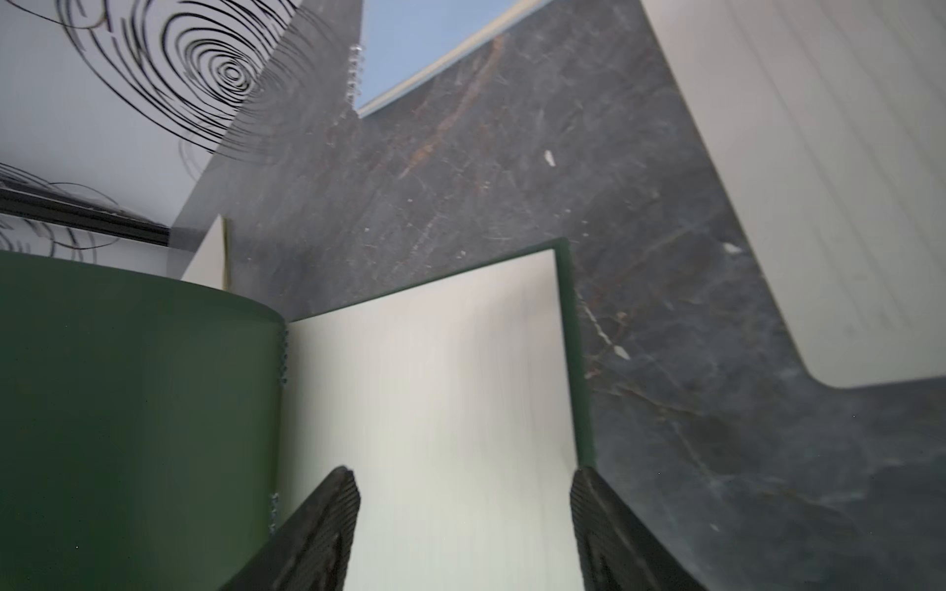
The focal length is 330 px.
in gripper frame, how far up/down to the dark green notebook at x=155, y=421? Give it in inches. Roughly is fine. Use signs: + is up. -2
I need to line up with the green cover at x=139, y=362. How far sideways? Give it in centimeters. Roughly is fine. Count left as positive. +18
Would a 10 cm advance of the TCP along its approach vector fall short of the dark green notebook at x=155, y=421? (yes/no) No
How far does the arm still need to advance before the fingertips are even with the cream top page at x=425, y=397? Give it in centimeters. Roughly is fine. 8
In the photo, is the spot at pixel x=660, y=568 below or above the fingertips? Below
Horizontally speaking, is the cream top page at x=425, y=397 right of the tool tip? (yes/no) No
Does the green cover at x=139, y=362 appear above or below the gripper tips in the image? Above
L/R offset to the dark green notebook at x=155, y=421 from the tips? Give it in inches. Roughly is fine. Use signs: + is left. +7
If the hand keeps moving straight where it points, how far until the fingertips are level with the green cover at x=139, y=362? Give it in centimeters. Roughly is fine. 8
